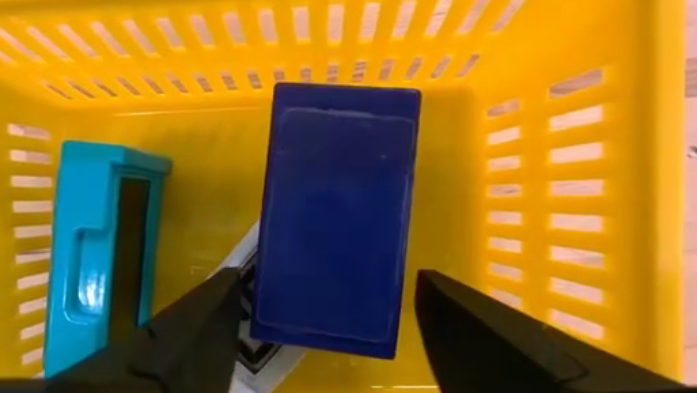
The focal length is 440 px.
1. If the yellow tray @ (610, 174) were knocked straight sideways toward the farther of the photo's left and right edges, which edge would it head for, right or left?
left
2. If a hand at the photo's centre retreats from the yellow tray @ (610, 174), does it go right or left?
left
